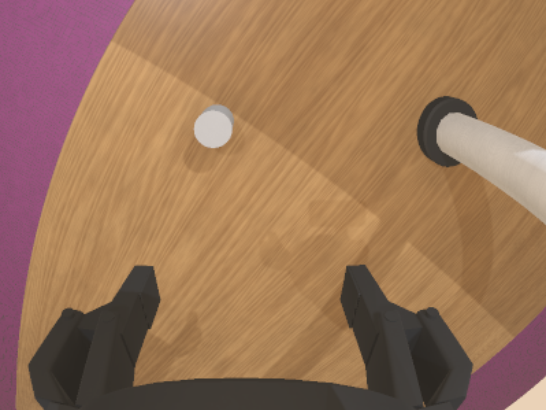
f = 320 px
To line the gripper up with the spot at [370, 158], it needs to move 14.3 cm right.
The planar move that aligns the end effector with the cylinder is 3.7 cm left and 2.5 cm up.
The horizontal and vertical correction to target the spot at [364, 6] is 12.3 cm right and 16.2 cm up.
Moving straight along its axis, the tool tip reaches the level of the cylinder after 21.0 cm.
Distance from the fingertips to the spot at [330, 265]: 33.8 cm.
